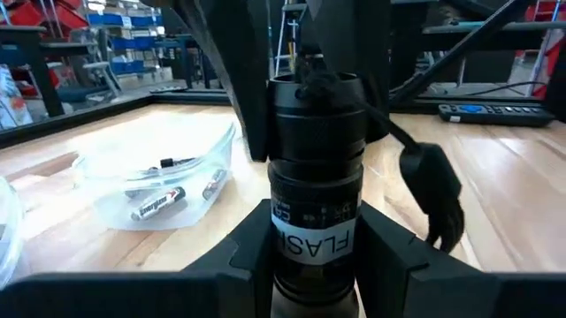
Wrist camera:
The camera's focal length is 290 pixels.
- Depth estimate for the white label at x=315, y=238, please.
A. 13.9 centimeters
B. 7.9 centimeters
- B
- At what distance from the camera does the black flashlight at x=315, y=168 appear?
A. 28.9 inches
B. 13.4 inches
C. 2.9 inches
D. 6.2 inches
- C
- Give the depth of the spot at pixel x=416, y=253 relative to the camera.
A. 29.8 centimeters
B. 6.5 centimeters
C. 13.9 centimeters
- B
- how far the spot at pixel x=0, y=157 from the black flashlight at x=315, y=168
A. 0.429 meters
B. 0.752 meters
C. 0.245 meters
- A
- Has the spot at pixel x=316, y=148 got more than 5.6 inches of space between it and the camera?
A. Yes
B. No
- B
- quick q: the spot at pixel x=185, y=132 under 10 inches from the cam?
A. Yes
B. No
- B
